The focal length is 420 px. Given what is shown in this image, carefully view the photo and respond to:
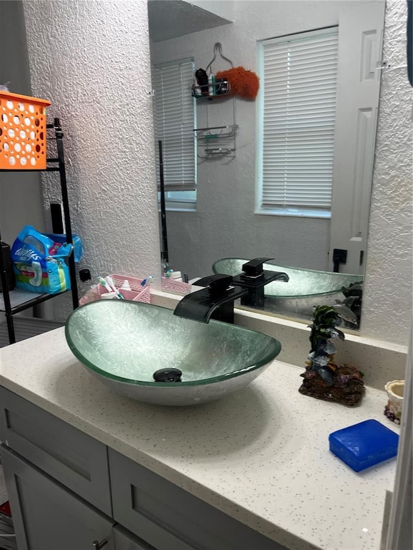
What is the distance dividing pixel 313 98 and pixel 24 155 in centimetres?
88

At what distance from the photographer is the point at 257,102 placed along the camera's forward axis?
1.07 meters

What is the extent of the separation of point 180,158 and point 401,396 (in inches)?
34.0

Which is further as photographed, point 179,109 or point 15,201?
point 15,201

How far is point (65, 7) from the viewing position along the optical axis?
144cm

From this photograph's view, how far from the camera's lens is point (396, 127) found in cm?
84

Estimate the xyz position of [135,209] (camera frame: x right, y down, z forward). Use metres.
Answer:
(-0.24, -0.22, 1.41)

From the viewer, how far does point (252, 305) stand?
3.78ft

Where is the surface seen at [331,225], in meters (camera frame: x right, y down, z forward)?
(0.30, -0.12, 1.01)

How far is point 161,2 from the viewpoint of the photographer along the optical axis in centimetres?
119

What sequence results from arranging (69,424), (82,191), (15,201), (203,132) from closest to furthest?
(69,424)
(203,132)
(82,191)
(15,201)

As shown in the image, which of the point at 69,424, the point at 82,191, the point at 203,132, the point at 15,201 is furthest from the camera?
the point at 15,201

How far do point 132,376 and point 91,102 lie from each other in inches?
37.6

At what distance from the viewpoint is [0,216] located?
2.06 m

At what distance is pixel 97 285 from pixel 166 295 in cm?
26

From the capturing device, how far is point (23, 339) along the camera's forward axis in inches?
60.6

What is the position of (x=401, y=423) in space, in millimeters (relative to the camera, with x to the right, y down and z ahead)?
(196, 149, 420)

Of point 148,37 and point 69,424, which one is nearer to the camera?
point 69,424

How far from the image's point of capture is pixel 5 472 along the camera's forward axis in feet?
3.85

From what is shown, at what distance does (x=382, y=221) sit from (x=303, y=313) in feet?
1.02

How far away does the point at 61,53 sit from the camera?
1480 mm

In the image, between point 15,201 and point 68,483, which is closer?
point 68,483

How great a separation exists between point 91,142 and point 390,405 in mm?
1223
